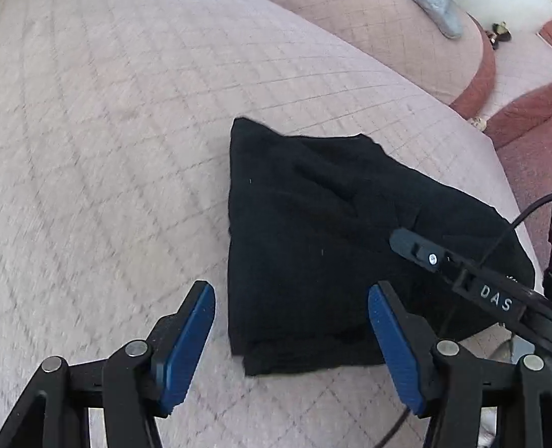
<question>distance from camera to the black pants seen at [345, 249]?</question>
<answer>21.2 cm</answer>
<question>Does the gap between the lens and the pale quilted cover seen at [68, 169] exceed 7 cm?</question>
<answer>Yes</answer>
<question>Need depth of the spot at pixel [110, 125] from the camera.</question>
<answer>19.3 cm</answer>
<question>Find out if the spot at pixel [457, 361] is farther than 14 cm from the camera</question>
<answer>No</answer>
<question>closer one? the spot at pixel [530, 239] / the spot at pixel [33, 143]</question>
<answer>The spot at pixel [33, 143]</answer>
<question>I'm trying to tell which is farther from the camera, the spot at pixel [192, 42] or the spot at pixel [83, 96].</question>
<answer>The spot at pixel [192, 42]</answer>
